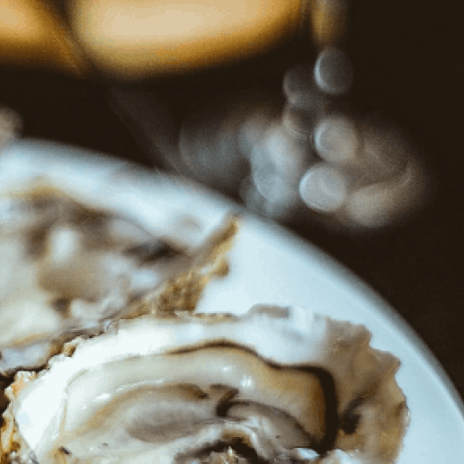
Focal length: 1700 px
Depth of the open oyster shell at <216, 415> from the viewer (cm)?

35.3 centimetres

